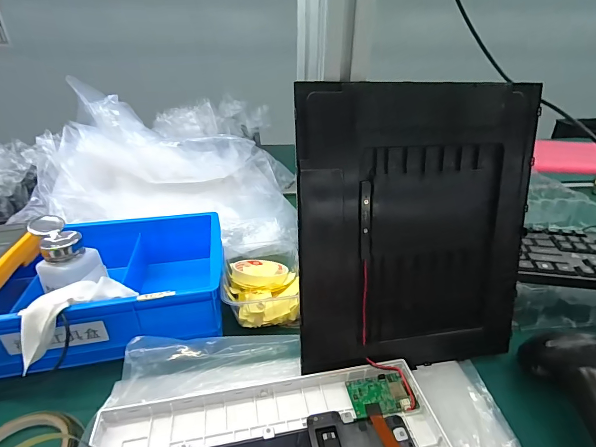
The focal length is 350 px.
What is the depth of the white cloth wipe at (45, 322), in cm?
36.5
